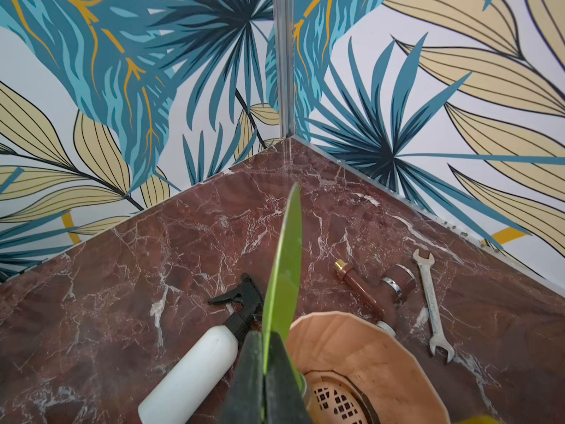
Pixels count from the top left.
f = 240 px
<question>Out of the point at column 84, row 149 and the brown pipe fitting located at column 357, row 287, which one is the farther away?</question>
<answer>point at column 84, row 149</answer>
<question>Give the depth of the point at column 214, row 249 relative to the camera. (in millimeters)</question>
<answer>422</answer>
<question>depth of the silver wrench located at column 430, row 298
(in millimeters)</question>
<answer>352</answer>
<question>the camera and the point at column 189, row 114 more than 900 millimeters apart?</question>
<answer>No.</answer>
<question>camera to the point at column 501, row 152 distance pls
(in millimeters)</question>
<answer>361</answer>
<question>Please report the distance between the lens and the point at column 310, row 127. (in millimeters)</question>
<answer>643</answer>
